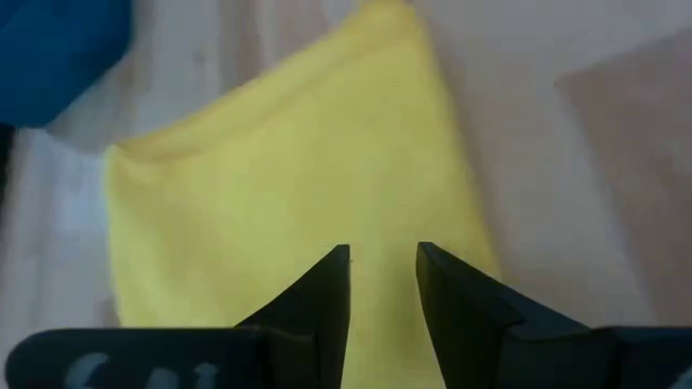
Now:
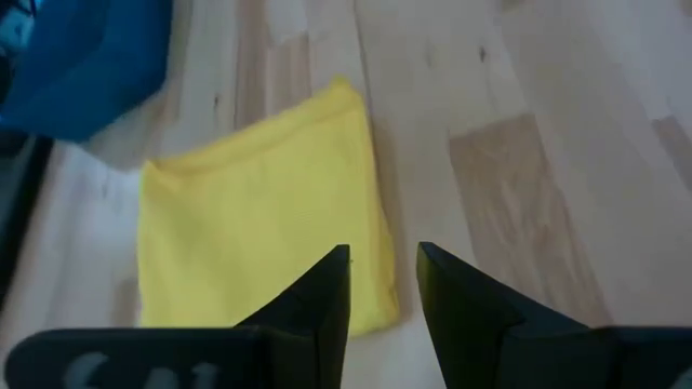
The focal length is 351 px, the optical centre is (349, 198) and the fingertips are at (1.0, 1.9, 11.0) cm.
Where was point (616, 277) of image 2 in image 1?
out of view
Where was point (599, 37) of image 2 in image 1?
out of view
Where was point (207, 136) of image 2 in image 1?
[189, 106]
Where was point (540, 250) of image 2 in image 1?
out of view
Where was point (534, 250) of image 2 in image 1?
out of view
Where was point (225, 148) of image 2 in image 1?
[211, 118]
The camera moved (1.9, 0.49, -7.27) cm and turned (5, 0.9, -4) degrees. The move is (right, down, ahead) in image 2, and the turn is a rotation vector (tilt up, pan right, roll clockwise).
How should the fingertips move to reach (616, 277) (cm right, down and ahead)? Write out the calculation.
Same point in image 1: out of view, so can't triangulate
Depth ≈ 14.5 cm
Right of the camera ≈ 11.2 cm
Down from the camera ≈ 3.3 cm
Offset = (right, down, depth) − fingertips = (11.2, 3.3, 14.5) − (1.0, 1.9, 11.0) = (10.2, 1.4, 3.5) cm
Between the fingers? no
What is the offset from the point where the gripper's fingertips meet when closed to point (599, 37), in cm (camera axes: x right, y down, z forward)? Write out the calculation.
Same point in image 1: out of view, so can't triangulate
Depth ≈ 18.3 cm
Right of the camera ≈ 13.2 cm
Down from the camera ≈ -8.5 cm
Offset = (right, down, depth) − fingertips = (13.2, -8.5, 18.3) − (1.0, 1.9, 11.0) = (12.2, -10.4, 7.3) cm
Between the fingers? no
